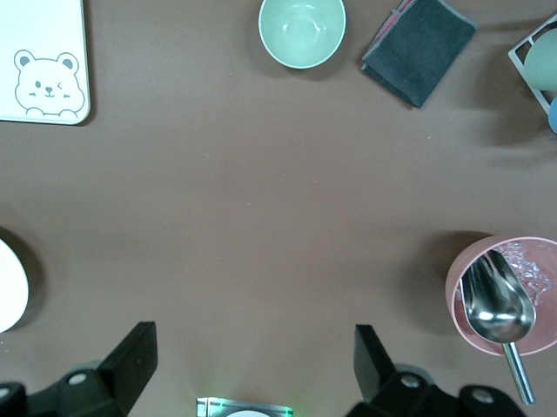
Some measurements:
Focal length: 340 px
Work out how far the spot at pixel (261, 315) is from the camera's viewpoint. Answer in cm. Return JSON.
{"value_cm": 62.4}

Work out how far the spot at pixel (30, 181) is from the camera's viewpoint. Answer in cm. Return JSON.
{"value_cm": 58.5}

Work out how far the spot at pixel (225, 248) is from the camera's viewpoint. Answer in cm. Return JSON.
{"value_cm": 59.7}

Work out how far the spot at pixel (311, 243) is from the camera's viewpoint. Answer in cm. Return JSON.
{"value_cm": 58.8}

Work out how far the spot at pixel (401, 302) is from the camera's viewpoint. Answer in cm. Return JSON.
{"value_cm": 60.6}

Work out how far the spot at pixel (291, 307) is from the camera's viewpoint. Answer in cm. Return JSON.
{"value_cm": 61.8}

